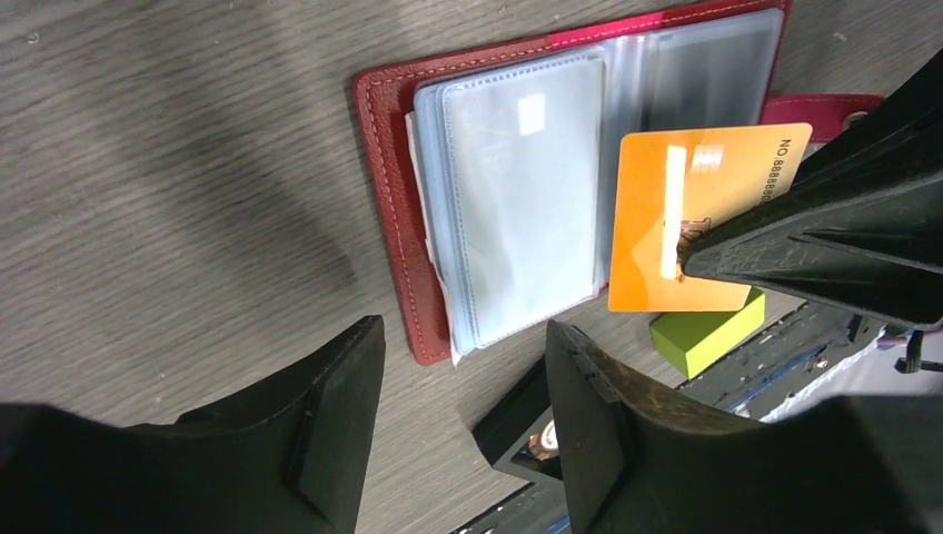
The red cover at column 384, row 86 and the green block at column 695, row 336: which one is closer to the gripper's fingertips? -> red cover
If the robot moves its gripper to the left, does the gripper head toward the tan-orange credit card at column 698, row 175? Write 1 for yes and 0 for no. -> 0
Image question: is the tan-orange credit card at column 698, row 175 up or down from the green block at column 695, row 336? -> up
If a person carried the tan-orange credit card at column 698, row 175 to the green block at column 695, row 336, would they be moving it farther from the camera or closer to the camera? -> farther
